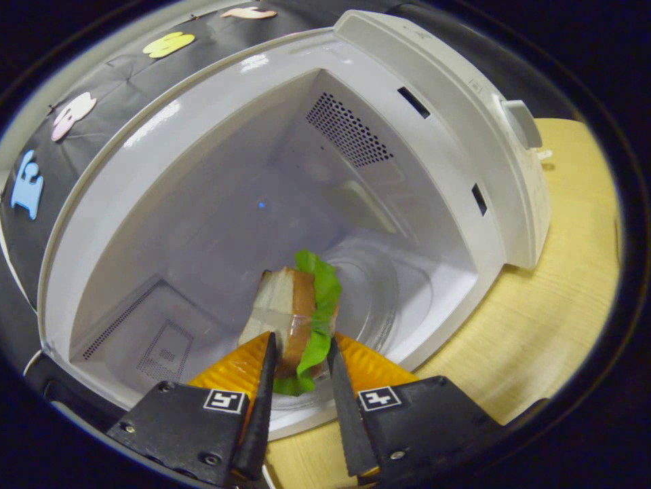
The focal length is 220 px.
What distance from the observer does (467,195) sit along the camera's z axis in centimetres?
11.1

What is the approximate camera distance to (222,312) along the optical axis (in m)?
0.342

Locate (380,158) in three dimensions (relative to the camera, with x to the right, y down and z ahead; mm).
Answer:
(36, -59, 121)

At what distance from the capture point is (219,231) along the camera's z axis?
330 millimetres

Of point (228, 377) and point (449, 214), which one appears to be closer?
point (228, 377)

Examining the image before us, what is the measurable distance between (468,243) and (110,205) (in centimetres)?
20.3

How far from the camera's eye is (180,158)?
0.068 m

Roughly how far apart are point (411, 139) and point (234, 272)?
0.351 meters

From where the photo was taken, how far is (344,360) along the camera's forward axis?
101 mm

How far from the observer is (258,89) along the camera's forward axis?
0.066 meters

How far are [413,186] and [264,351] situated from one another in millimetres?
141

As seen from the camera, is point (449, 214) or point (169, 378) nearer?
point (449, 214)

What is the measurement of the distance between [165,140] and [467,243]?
0.179 m

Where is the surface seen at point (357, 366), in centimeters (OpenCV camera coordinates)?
(1.9, 6.9, 9.4)

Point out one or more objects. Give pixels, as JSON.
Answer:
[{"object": "open microwave", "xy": [465, 136]}, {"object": "sandwich", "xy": [296, 312]}]

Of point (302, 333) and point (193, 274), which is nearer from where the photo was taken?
point (302, 333)

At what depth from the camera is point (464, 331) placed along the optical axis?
140mm

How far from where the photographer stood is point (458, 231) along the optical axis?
0.120m
